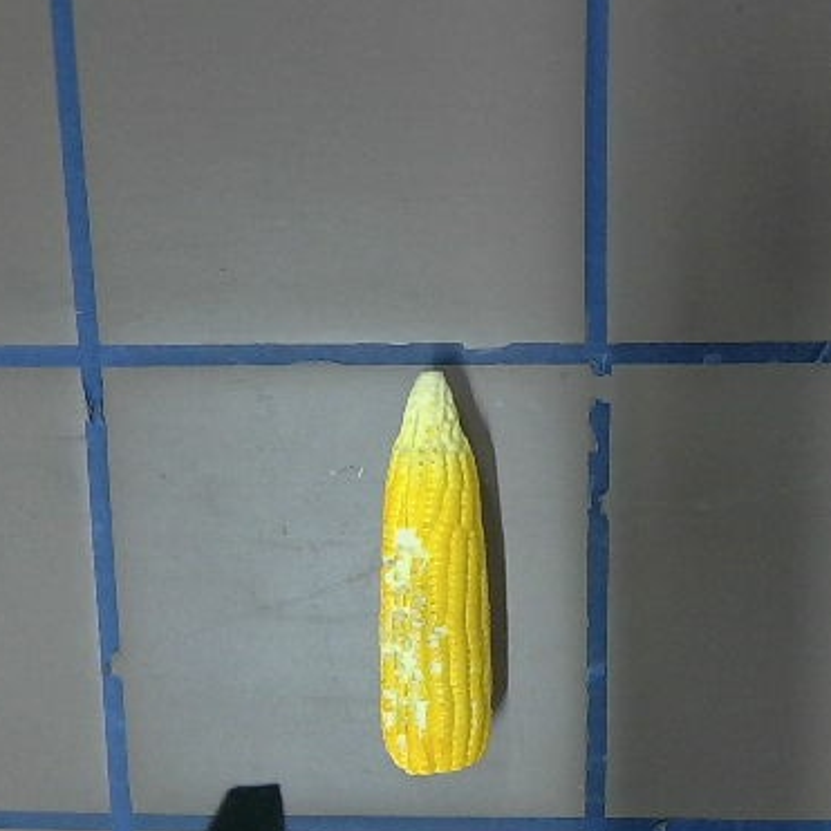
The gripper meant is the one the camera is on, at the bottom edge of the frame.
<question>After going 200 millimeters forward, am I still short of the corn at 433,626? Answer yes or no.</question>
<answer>yes</answer>
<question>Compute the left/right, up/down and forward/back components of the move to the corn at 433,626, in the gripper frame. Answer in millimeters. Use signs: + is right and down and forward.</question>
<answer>(-49, 60, 291)</answer>
